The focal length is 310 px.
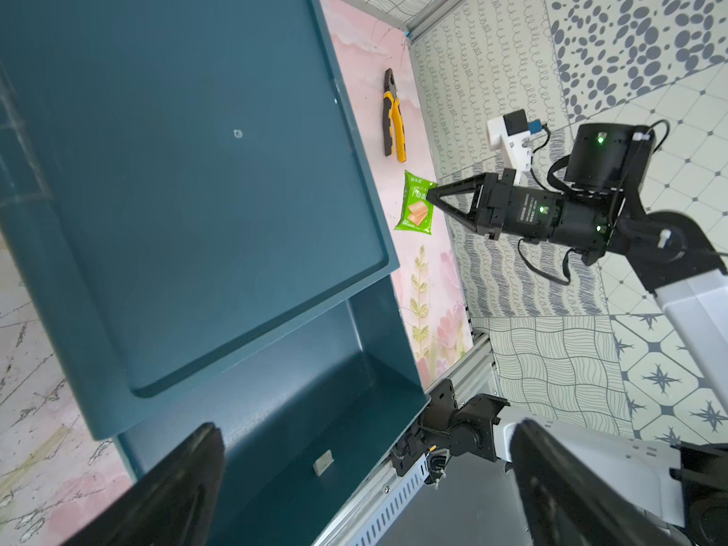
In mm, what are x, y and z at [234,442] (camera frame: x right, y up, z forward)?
(-89, -109, 215)

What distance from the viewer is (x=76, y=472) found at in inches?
10.45

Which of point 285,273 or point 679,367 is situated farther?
point 679,367

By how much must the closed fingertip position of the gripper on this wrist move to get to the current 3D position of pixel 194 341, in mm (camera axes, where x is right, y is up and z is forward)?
(-77, 20, 41)

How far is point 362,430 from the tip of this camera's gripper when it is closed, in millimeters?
167

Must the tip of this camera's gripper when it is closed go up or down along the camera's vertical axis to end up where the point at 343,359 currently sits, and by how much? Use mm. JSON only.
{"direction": "down", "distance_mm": 25}

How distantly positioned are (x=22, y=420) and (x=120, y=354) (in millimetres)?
233

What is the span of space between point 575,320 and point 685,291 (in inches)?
14.60

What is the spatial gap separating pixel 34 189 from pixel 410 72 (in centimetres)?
74.1

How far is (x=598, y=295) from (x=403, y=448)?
0.47m

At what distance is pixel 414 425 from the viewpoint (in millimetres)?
542

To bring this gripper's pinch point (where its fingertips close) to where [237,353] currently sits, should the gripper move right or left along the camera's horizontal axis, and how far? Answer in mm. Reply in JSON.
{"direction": "left", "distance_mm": 61}

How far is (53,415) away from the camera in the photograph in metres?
0.26

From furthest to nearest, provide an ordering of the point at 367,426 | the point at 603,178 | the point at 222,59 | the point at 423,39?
the point at 423,39
the point at 603,178
the point at 367,426
the point at 222,59

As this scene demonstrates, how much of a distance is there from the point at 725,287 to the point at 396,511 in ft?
1.63

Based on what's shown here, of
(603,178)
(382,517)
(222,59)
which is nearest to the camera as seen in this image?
(222,59)

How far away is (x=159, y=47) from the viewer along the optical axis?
14.0 cm

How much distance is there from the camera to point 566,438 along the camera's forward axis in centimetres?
40.7

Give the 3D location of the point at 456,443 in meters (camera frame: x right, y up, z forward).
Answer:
(0.146, -0.251, 0.486)

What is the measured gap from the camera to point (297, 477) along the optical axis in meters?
0.23

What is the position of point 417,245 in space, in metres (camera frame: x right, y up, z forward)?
(0.110, 0.053, 0.625)

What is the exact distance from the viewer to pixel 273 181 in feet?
0.57

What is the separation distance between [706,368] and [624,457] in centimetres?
13.1

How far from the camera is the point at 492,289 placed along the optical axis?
0.75 m

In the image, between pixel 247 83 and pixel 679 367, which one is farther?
pixel 679 367

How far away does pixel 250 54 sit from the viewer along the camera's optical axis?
17.1 cm
